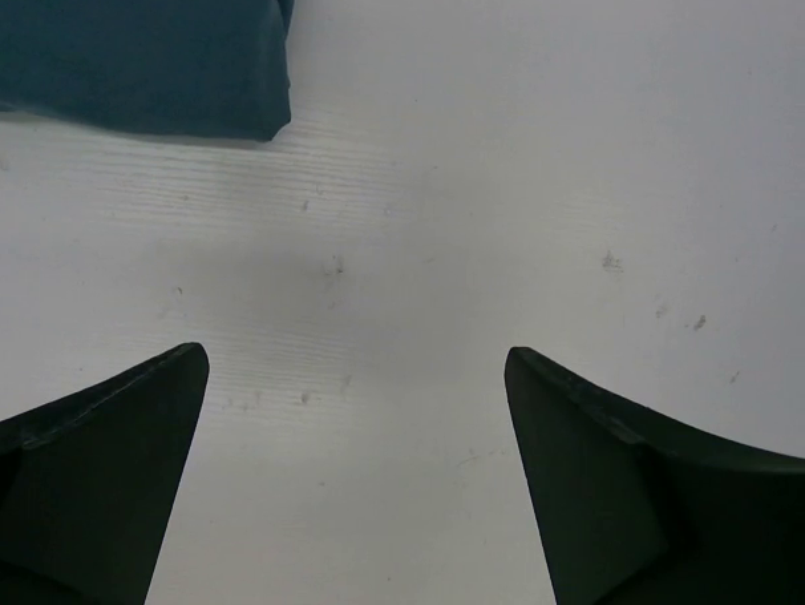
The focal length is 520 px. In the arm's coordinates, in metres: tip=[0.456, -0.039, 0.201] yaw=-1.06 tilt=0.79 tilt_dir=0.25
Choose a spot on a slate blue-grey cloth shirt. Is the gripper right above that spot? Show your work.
Slate blue-grey cloth shirt: pixel (133, 49)
Spot straight below the gripper: (292, 284)
Error right in the image ≈ -0.072 m
Error up in the image ≈ 0.109 m
Image right, in the arm's axes = (cos(yaw), sin(yaw)) = (cos(-1.06), sin(-1.06)) = (0.489, -0.872)
Image up, in the arm's axes = (-sin(yaw), cos(yaw)) = (0.872, 0.489)
Move = error right × image right + error up × image up = -0.072 × (0.489, -0.872) + 0.109 × (0.872, 0.489) = (0.060, 0.116) m
Target = tip + move = (0.456, -0.039) + (0.060, 0.116) = (0.516, 0.077) m
Distance to move = √(0.060² + 0.116²) = 0.131 m
Lined up (within 0.02 m)? 0.131 ≥ 0.02, so no
